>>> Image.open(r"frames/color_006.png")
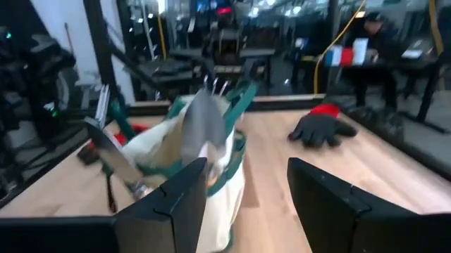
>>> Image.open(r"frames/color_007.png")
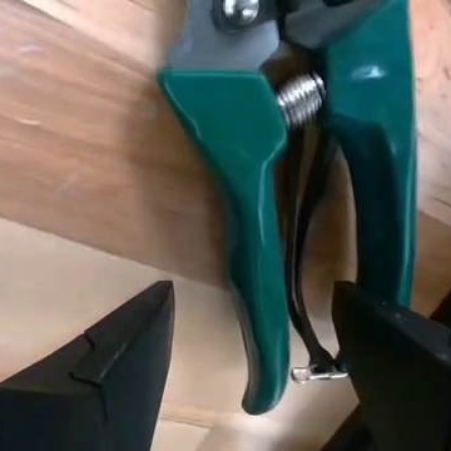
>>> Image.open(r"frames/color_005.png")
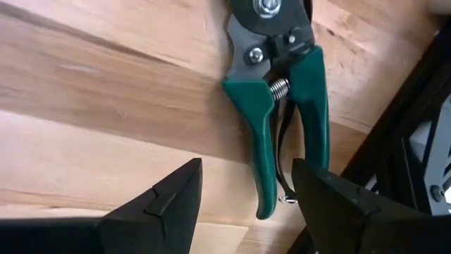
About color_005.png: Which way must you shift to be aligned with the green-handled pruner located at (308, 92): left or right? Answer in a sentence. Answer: Compared with the jaws, the green-handled pruner located at (308, 92) is off to the right.
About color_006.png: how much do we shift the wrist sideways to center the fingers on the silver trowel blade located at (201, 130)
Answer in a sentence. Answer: The arm's lateral step to align the jaws with the silver trowel blade located at (201, 130) is 3.5cm to the left.
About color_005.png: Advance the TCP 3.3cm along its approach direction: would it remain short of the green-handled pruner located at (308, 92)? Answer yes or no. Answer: no
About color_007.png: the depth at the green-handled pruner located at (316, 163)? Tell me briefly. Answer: The green-handled pruner located at (316, 163) sits 9.9cm from the camera.
